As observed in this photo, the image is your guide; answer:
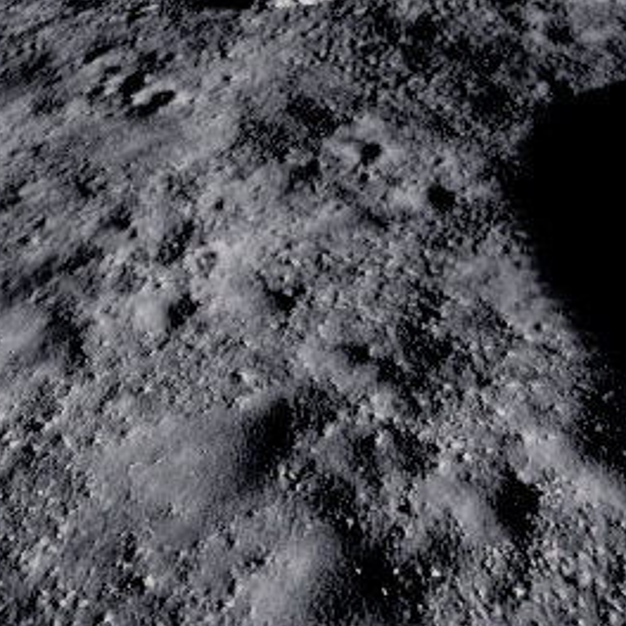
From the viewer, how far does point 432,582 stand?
179 inches

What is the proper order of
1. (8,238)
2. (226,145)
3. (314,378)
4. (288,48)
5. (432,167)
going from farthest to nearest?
(288,48) → (226,145) → (432,167) → (8,238) → (314,378)

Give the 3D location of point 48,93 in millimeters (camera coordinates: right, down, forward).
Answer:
(-4820, -3863, 14518)

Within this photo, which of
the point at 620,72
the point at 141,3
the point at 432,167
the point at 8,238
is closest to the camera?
the point at 8,238

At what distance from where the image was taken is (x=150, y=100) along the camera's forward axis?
1408 cm

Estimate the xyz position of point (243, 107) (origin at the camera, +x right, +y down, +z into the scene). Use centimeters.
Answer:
(-120, -338, 1361)

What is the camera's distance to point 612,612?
14.1 ft

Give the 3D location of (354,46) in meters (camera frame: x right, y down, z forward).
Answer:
(0.83, -5.27, 16.46)

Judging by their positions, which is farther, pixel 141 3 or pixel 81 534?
pixel 141 3

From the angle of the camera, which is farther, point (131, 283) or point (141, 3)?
point (141, 3)

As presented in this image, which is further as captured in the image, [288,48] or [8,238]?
[288,48]

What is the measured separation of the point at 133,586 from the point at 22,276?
5.00 meters

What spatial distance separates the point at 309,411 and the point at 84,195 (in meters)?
5.85

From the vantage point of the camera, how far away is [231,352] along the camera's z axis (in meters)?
7.14

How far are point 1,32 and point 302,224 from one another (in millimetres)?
12080

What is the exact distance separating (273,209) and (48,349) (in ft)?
12.4

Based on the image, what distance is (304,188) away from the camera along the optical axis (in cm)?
1060

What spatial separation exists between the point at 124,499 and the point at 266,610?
1.54 m

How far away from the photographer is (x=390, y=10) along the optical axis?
18.2 meters

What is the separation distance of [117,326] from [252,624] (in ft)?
13.3

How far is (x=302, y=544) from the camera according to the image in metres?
4.88

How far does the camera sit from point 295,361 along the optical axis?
6.93 m

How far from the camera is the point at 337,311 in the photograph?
25.3 feet
